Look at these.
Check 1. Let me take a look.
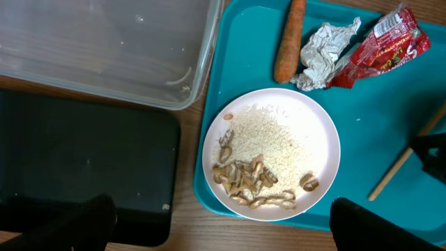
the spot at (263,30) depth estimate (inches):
12
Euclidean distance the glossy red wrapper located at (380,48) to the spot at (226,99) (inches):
8
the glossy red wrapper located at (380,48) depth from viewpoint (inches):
11
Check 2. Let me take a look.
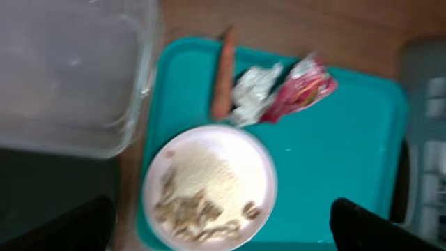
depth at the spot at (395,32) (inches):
15
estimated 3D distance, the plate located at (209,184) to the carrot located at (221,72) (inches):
6
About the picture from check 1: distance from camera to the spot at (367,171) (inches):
13
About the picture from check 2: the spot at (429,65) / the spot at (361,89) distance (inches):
4
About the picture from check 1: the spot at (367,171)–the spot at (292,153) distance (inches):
5
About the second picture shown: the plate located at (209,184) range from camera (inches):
13
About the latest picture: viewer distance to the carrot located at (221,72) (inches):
12
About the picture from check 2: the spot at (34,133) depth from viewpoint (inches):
11
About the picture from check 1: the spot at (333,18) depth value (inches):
11
